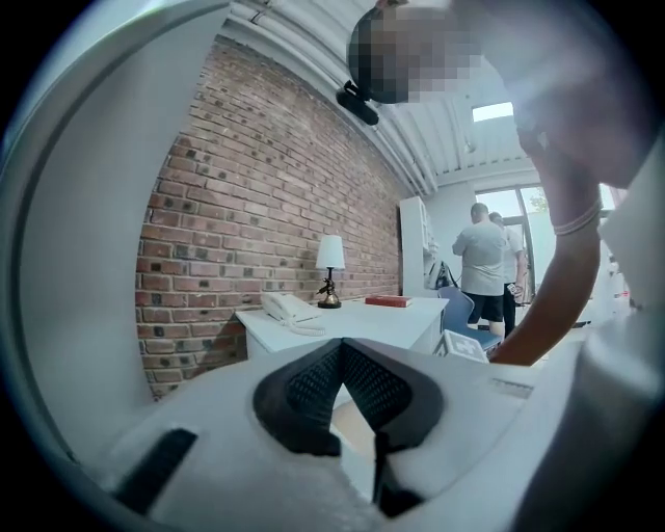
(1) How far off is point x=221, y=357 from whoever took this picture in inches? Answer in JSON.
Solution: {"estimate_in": 20.5}
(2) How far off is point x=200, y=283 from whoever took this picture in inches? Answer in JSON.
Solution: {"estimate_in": 19.6}
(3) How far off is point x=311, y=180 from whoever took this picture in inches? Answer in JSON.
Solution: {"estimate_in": 37.0}
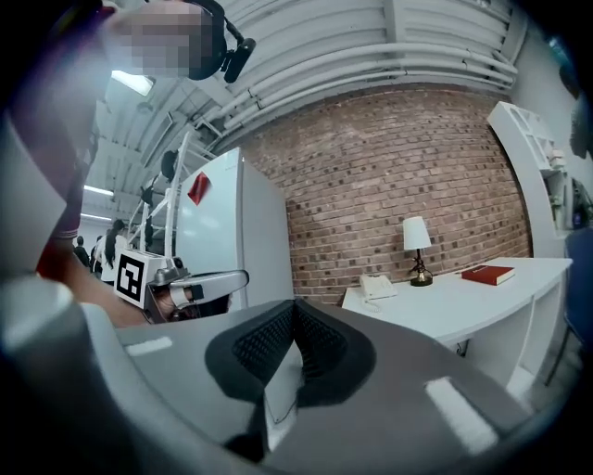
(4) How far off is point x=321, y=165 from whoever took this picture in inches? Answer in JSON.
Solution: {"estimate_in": 42.7}
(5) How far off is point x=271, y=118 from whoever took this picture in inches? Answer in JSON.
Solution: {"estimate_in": 55.8}
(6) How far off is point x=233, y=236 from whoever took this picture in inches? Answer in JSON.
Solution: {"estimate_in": 20.3}
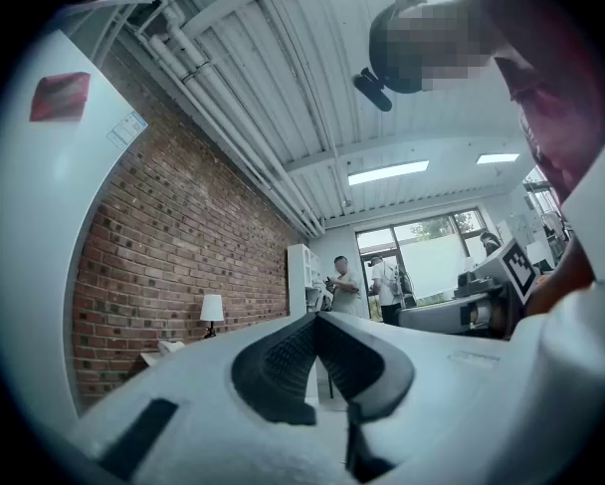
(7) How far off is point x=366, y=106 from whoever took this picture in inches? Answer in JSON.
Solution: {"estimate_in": 51.8}
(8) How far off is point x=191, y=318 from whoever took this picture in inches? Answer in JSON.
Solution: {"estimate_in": 33.8}
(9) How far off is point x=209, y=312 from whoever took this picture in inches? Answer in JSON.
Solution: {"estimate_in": 34.2}
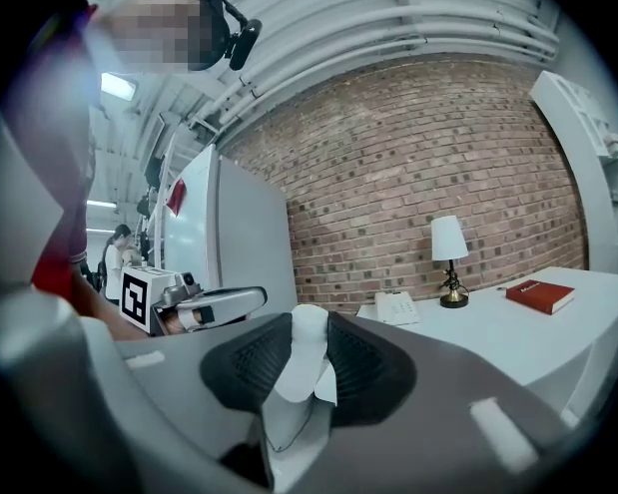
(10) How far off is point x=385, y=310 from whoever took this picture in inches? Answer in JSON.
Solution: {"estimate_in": 20.9}
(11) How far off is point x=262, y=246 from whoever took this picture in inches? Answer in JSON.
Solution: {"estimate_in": 27.5}
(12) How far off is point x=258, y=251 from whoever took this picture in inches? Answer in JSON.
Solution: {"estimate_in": 26.4}
